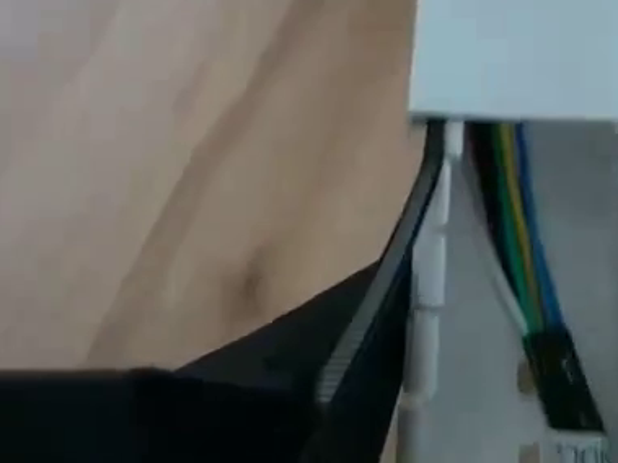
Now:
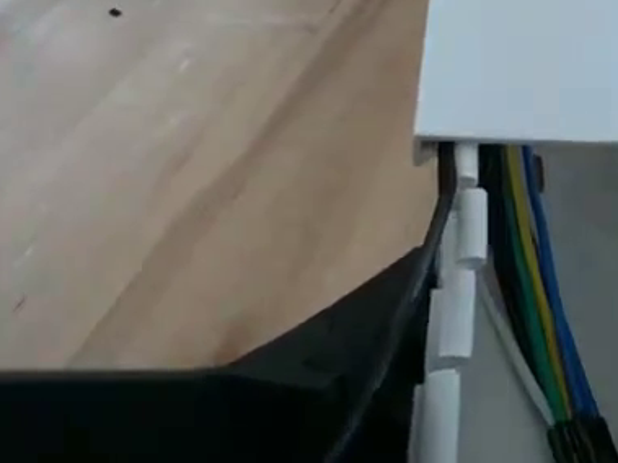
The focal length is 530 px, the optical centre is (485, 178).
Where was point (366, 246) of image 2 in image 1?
[366, 170]
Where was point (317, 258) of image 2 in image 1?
[323, 180]
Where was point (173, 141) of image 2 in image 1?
[180, 68]
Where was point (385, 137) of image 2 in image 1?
[379, 63]
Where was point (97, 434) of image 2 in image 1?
on the gripper
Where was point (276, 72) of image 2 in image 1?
out of view
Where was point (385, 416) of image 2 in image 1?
on the gripper
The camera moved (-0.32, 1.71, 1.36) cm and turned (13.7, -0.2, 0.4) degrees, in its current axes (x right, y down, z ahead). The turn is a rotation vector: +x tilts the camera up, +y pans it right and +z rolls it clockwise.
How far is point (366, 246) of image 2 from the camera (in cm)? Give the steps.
Same point in image 1: (366, 170)
Lens distortion: small
With the camera's turn undone = (366, 170) rotated by (-13.7, 0.2, -0.4) degrees = (365, 300)
Disparity in y = 300 − 246 = 54 px
Pixels from centre = 300 − 178 = 122 px
Depth = (focal length × move down − pixels from centre × move ahead) / disparity = (530 × 1.71 − 122 × 1.36) / 54 = (906.3 − 165.92) / 54 = 740.38 / 54 = 13.7 cm
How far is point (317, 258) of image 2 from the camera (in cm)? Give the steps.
Same point in image 1: (323, 180)
Lens distortion: small
With the camera's turn undone = (323, 180) rotated by (-13.7, 0.2, -0.4) degrees = (321, 310)
Disparity in y = 310 − 258 = 52 px
Pixels from centre = 310 − 178 = 132 px
Depth = (focal length × move down − pixels from centre × move ahead) / disparity = (530 × 1.71 − 132 × 1.36) / 52 = (906.3 − 179.52) / 52 = 726.78 / 52 = 14.0 cm
